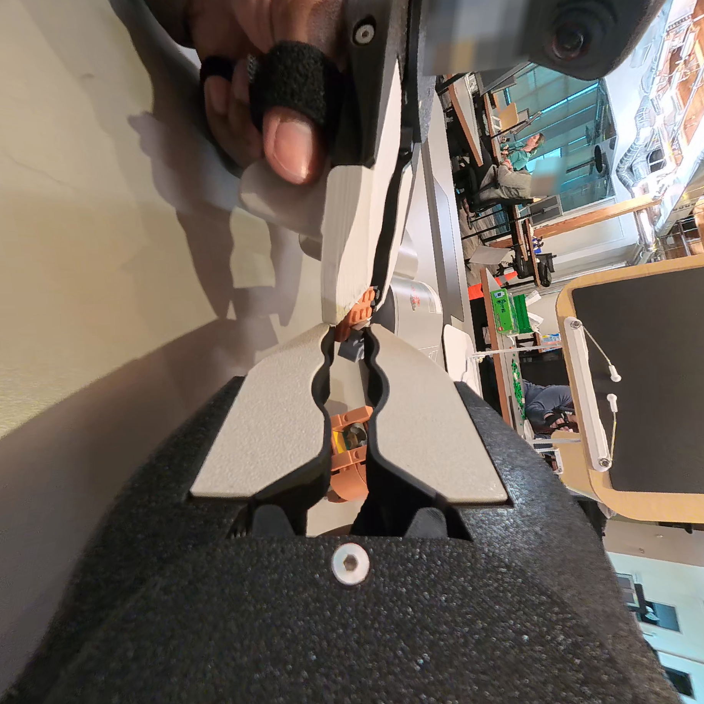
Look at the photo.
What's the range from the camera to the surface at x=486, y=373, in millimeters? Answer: roughly 1801mm
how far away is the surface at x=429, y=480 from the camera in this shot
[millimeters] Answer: roughly 68mm
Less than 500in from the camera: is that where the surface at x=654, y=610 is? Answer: yes
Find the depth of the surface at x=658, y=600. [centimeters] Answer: roughly 485.6cm
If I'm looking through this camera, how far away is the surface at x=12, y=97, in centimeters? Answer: roughly 10.5cm
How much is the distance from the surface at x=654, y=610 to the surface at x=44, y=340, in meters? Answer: roughly 7.861m
